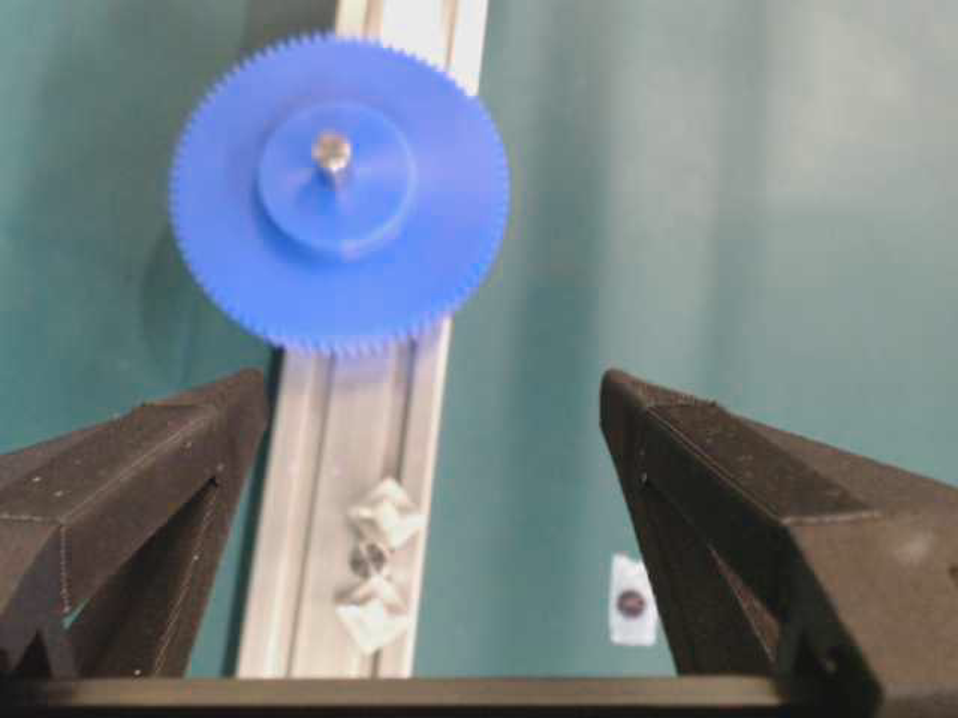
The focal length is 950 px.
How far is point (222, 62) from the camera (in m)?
0.380
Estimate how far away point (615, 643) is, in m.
0.338
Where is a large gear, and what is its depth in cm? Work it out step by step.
Pixel: (340, 175)
Edge pixels: (171, 173), (505, 217)
Span in the image = √((505 - 171)² + (217 - 173)²) = 337 px
Actual span ≈ 11.1 cm
Distance = focal length · actual span / span in the image = 950 · 11.1 / 337 = 31.3 cm
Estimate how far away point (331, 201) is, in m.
0.303
